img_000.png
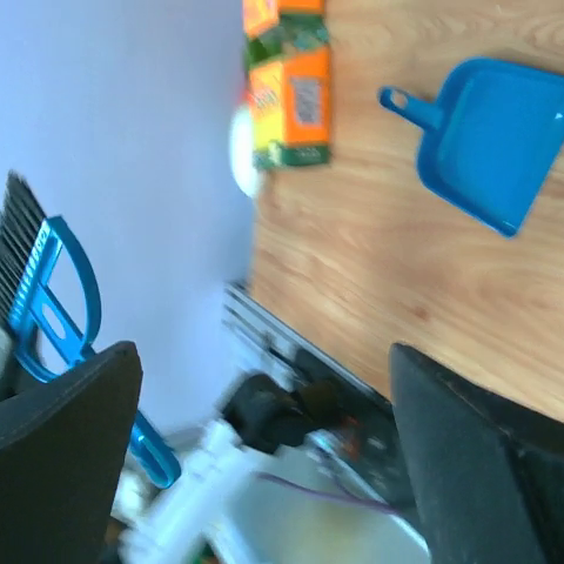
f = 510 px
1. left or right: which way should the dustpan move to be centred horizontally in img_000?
Left.
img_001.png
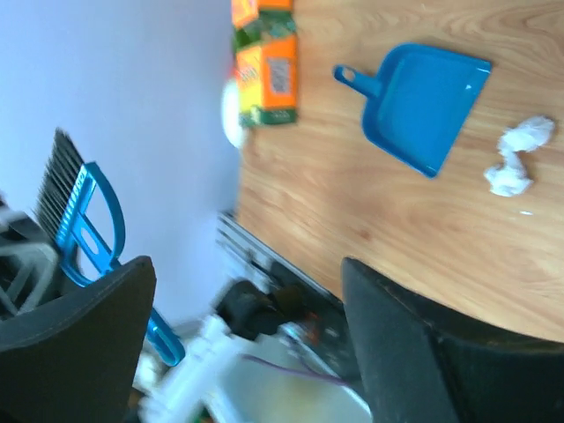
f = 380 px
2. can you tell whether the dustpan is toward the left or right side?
Right.
